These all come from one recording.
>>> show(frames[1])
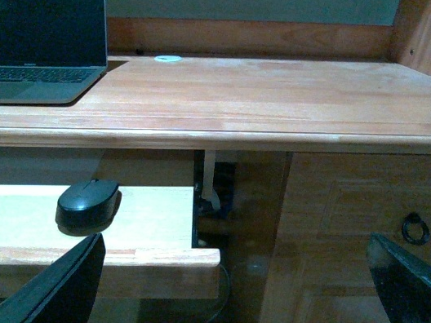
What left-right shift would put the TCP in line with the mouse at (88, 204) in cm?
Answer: Left 12.8 centimetres.
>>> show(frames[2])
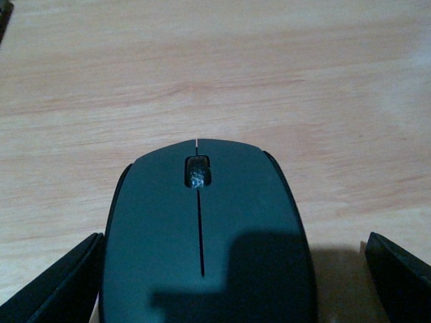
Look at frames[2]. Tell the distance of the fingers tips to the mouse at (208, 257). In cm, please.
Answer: 2.0 centimetres.
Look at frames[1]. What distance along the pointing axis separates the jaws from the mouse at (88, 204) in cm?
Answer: 20.2 centimetres.
